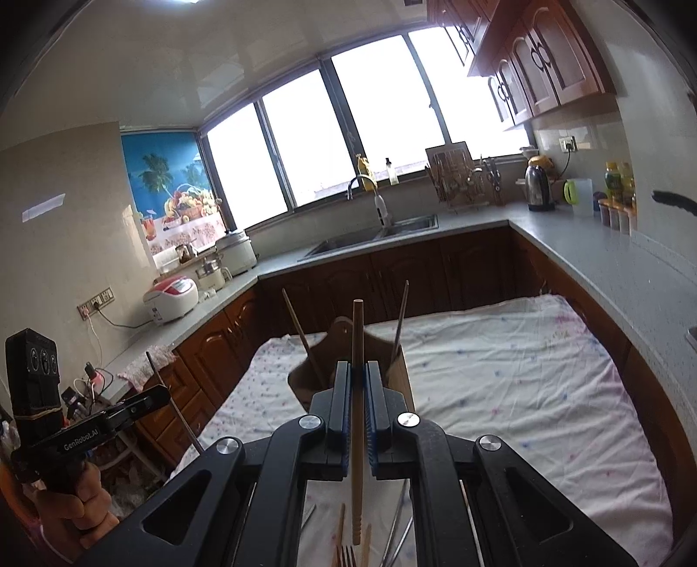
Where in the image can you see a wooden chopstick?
(358, 332)

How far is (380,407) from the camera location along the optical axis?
8.6 centimetres

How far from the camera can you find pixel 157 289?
1.189 m

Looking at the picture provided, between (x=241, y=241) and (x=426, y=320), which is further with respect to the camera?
(x=241, y=241)

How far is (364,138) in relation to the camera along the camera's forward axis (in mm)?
1722

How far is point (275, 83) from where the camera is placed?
159.5cm

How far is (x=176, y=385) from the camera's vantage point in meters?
0.937

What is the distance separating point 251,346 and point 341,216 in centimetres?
110.4

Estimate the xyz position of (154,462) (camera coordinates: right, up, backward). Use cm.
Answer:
(-88.1, -72.3, -77.2)

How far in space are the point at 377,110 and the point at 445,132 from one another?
0.521 metres

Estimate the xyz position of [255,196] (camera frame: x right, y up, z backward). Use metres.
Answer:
(-0.869, 0.912, -2.139)

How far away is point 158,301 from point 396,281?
1.301 meters

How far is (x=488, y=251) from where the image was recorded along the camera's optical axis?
1.173m

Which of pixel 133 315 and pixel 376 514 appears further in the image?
pixel 133 315

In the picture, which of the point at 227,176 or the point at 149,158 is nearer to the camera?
the point at 149,158

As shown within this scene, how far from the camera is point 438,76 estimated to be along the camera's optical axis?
136.1 centimetres

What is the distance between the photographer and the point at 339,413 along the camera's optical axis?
84 mm

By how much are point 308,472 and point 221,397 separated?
4.421 feet
